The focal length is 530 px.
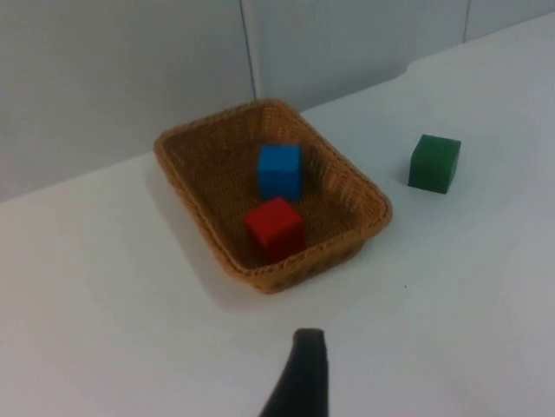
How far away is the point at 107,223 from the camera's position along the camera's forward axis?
0.687 m

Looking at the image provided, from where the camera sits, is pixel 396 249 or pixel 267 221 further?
pixel 396 249

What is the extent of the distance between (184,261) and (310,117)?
1.064ft

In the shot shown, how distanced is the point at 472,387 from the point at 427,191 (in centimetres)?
26.9

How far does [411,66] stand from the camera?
90.7 cm

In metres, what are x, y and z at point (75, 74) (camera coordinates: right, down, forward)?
(-0.258, -0.181, 0.675)

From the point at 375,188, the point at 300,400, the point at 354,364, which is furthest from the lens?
the point at 375,188

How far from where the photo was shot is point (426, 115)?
798 mm

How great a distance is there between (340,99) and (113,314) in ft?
1.594

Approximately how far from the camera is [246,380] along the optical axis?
1.673 feet

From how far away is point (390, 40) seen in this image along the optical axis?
2.839ft

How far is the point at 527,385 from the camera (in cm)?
48.4

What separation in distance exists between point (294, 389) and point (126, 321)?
518mm

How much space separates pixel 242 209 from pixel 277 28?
27.9 centimetres

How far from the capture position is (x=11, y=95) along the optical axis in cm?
65.6

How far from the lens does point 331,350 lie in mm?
526

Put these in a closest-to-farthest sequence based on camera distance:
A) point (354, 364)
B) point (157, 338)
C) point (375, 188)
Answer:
point (354, 364)
point (157, 338)
point (375, 188)

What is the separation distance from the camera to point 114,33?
66.5 centimetres

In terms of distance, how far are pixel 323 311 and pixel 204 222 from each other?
15.9 centimetres

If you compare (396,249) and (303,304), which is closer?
(303,304)

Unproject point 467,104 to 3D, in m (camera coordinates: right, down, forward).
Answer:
(0.282, -0.172, 0.810)

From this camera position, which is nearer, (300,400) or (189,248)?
(300,400)

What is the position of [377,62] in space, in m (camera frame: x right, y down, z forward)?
(0.159, -0.256, 0.882)
